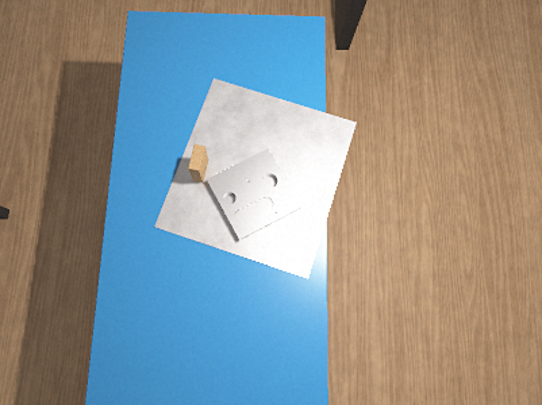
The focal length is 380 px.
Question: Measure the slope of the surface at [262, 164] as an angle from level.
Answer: 0 deg.

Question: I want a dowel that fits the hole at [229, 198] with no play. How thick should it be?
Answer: 1.4 inches.

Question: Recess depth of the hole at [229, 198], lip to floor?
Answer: 0.8 inches.

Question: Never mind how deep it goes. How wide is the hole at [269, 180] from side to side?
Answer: 1.7 inches.

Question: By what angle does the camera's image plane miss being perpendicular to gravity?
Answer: 17 deg.

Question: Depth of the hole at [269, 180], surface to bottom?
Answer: 0.8 inches.

